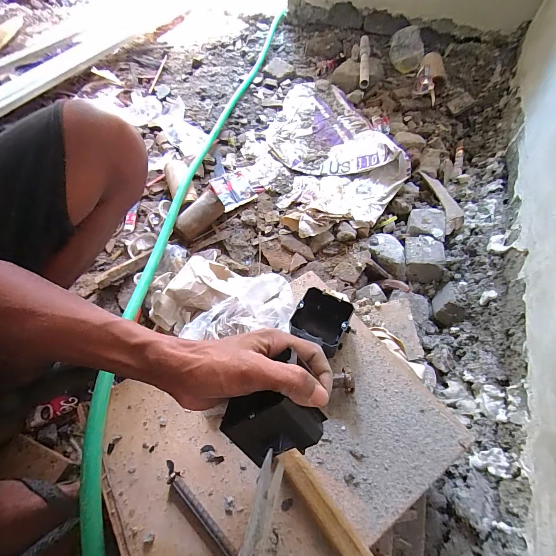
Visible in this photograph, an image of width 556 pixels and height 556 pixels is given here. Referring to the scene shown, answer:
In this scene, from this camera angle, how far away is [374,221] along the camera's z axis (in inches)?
26.78

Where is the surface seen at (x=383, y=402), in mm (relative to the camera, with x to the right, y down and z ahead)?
(125, 147, 360)

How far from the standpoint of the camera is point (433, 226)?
0.65 m

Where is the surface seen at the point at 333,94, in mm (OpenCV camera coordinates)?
(174, -574, 944)

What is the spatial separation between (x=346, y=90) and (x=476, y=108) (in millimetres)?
378

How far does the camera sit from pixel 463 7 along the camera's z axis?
1.09 meters

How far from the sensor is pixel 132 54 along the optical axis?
1.11m

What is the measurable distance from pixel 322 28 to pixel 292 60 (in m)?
0.17

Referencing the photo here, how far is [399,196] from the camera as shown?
0.71 meters

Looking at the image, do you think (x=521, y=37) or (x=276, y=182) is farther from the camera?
(x=521, y=37)

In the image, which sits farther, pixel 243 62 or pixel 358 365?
pixel 243 62

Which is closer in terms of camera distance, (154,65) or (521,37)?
(521,37)

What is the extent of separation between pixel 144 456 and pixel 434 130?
977mm

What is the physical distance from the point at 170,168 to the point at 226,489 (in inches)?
26.81

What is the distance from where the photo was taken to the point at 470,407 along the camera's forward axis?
0.44m

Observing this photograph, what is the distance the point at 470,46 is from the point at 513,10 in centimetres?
42.3

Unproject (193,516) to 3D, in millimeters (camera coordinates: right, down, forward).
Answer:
(-86, 242, 307)

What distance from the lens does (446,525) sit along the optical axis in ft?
1.26

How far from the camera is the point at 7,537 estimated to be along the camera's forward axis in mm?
371

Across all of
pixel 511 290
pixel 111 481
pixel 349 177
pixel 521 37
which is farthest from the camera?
pixel 521 37

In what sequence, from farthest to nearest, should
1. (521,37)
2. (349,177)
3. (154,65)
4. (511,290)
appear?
(154,65) → (521,37) → (349,177) → (511,290)

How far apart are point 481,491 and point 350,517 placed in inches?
7.85

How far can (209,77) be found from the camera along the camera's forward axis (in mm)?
1011
